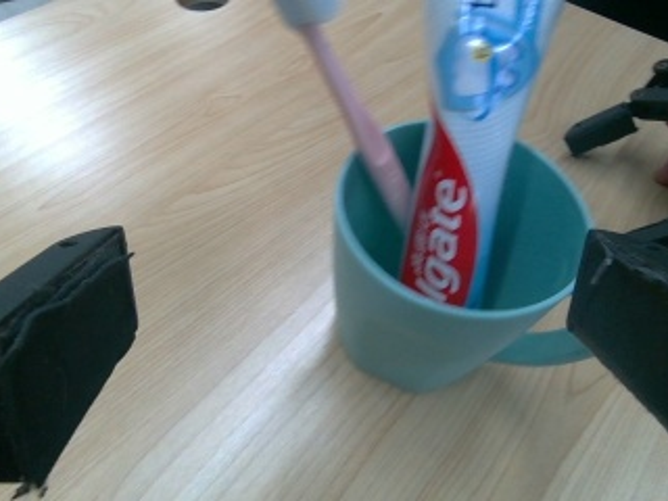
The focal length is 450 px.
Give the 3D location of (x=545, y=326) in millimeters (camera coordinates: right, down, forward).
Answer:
(114, 41, 245)

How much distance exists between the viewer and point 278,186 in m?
0.289

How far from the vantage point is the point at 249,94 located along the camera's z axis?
1.111 feet

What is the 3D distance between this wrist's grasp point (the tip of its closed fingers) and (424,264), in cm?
6.1

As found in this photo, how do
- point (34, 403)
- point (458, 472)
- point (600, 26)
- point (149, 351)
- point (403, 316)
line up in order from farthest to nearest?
point (600, 26), point (149, 351), point (458, 472), point (403, 316), point (34, 403)

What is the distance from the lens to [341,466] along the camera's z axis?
0.200 meters

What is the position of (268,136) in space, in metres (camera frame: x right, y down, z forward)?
(-0.046, -0.079, 0.314)

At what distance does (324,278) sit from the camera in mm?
253

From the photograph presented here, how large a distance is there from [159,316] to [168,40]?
0.837 ft

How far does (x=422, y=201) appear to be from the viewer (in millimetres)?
159

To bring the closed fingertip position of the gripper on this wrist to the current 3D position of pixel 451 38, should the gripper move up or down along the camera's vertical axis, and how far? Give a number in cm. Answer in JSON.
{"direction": "up", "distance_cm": 6.4}

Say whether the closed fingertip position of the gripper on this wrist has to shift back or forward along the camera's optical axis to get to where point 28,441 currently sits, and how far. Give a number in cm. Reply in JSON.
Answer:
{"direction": "back", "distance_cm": 5.0}

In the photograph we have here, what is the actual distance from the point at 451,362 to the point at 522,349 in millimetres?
51

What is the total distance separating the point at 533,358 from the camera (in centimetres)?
20.0

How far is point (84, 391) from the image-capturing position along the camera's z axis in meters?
0.075

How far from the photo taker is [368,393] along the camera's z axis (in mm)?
219

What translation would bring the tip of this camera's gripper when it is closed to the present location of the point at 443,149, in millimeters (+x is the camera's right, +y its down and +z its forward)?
(28, -34, 34)

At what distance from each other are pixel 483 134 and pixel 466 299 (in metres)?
0.061

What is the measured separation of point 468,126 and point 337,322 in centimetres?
12.7

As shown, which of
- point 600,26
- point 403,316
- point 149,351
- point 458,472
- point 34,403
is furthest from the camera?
point 600,26

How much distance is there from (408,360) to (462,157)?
0.082 meters

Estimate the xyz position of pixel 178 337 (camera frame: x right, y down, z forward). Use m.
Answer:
(-0.079, 0.044, 0.229)

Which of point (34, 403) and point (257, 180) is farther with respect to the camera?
point (257, 180)

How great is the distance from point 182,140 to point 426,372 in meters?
0.224

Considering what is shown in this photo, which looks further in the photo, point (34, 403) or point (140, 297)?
point (140, 297)

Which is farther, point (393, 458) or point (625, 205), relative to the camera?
point (625, 205)

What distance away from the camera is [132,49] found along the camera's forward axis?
0.362 m
